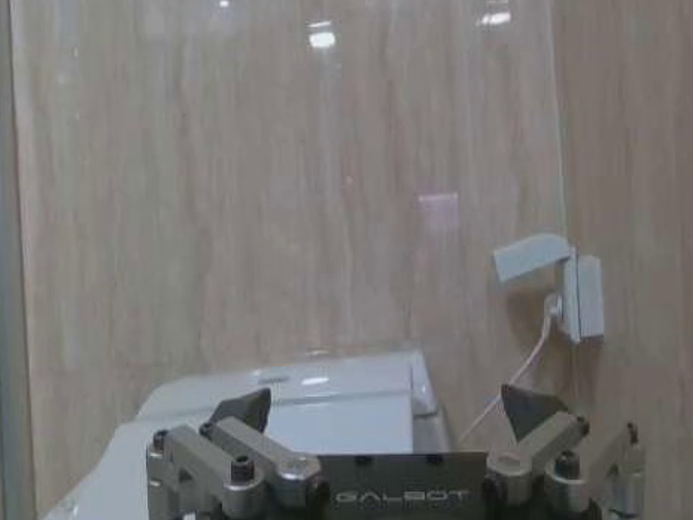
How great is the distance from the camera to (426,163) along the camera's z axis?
88.6 cm

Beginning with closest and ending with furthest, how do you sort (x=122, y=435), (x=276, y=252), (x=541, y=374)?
(x=122, y=435) → (x=541, y=374) → (x=276, y=252)

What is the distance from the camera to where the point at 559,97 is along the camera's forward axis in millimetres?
848

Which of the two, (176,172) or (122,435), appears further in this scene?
(176,172)

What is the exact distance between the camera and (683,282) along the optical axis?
18.56 inches

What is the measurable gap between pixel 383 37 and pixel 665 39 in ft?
1.70

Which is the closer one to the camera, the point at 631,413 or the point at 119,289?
the point at 631,413

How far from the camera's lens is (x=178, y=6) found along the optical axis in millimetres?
956

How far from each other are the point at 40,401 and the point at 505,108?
0.96m

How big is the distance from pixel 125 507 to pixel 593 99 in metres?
0.73

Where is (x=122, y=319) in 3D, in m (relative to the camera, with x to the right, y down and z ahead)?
(-0.417, 0.083, 0.927)

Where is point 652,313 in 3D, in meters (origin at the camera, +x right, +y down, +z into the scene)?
(0.357, 0.047, 0.545)

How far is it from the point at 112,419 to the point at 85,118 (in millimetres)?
440

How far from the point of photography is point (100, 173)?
3.139 feet

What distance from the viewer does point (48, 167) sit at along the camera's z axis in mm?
972

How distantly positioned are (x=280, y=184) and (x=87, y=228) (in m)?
0.38

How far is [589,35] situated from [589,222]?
21.1 cm

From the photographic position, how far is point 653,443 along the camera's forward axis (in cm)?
55.6

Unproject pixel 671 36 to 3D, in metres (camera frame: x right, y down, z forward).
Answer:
(0.331, -0.171, 0.471)

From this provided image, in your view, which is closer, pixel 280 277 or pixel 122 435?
pixel 122 435

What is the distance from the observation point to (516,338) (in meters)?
0.84

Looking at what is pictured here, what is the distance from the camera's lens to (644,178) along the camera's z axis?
54.3cm

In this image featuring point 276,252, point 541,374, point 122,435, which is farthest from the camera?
point 276,252
